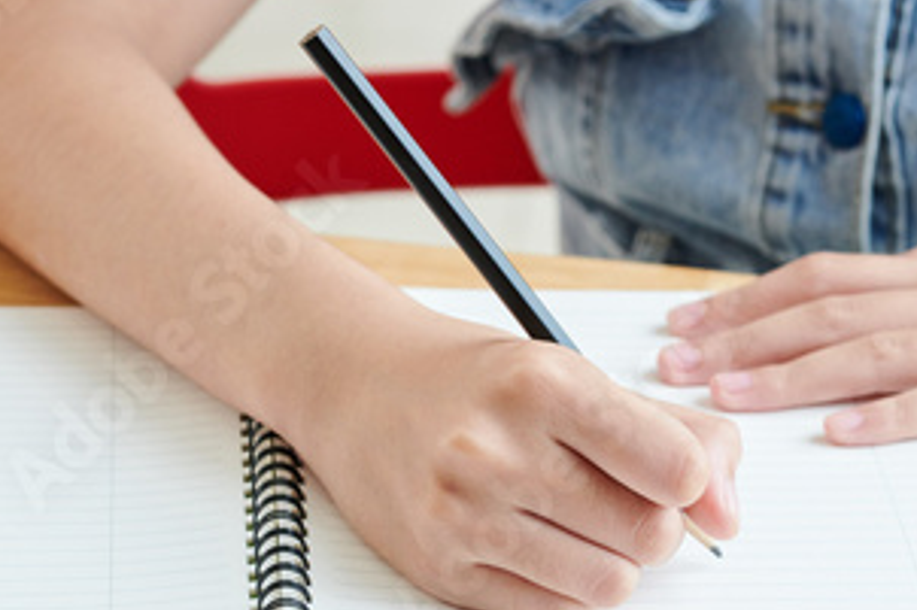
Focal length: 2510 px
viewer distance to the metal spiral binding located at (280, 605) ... 55 centimeters
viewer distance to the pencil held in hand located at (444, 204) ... 57 centimeters
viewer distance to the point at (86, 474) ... 59 centimeters
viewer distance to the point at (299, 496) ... 59 centimeters
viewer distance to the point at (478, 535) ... 55 centimeters
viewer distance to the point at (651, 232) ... 84 centimeters
